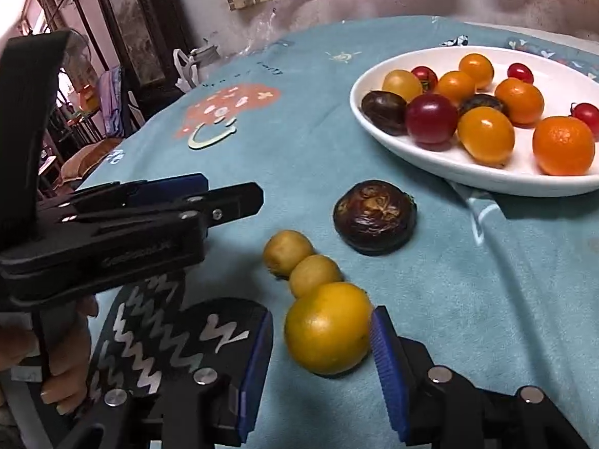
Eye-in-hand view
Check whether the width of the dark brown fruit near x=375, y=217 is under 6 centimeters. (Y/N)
Y
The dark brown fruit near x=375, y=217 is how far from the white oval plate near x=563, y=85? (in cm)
About 27.2 centimeters, straight-line.
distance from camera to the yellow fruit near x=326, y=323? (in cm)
It's about 12.1 centimeters away.
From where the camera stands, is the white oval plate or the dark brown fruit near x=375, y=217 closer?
Going with the dark brown fruit.
